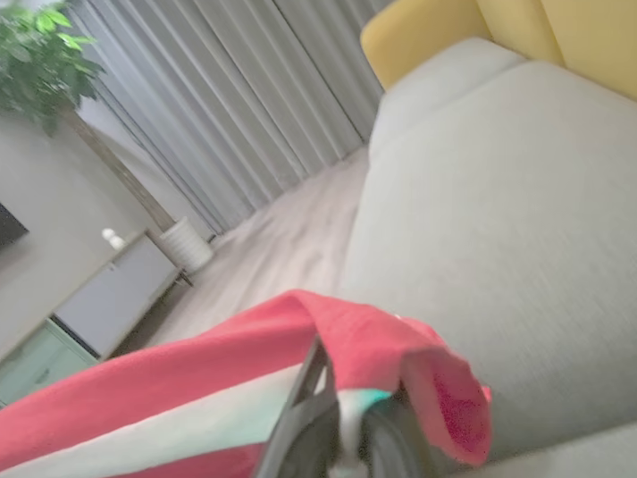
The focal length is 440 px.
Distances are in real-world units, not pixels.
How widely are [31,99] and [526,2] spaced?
9.481 ft

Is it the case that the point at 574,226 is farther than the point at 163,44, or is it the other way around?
the point at 163,44

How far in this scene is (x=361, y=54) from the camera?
11.012 feet

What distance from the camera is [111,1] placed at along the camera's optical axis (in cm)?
347.8

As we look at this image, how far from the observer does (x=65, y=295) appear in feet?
7.558

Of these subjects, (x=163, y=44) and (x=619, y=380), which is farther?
(x=163, y=44)

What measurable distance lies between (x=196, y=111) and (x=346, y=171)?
4.585 feet

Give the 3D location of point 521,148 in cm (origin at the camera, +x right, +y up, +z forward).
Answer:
(32.3, 14.3, 70.6)

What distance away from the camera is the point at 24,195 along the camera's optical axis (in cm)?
278.9

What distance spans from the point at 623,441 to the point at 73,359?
2421mm

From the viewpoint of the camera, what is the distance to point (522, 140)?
2.389 feet

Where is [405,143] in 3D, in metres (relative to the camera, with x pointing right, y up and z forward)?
(0.231, 0.250, 1.196)

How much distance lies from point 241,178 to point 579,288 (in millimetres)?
3680

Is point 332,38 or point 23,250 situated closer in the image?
point 23,250

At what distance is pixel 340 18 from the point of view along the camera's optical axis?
329.4cm

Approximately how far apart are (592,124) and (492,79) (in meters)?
0.673

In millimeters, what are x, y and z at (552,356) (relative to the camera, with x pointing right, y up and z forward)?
(207, -103, 365)

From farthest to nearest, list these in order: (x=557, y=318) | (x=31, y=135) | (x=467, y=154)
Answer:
(x=31, y=135) → (x=467, y=154) → (x=557, y=318)

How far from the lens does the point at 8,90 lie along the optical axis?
2.906m

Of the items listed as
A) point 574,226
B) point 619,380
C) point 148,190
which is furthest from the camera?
point 148,190

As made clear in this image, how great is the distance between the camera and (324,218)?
249.6 cm

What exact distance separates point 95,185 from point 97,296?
3.787 ft

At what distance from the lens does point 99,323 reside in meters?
2.381
